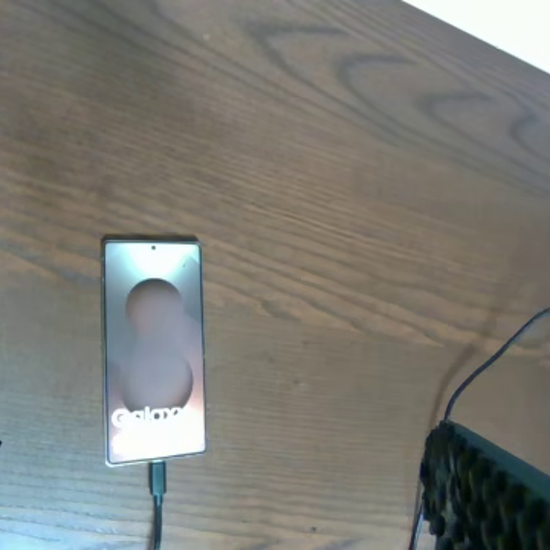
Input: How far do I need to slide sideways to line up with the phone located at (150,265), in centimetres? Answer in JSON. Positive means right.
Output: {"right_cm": -4.3}
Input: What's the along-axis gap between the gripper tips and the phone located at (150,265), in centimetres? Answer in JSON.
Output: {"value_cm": 27.0}
